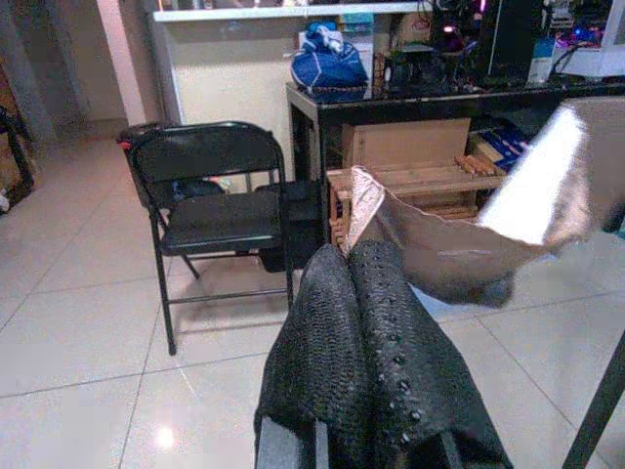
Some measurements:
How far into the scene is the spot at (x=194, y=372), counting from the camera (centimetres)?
The depth is 115.8 centimetres.
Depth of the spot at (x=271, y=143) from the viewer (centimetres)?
It's 102.4 centimetres away.
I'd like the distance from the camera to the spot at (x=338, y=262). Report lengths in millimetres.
It's roughly 85 millimetres from the lens.
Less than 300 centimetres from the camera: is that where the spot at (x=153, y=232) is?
yes
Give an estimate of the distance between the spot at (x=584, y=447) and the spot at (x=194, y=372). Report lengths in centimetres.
Estimated: 95.0 centimetres.
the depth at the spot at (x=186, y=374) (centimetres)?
I'd say 115.3 centimetres.
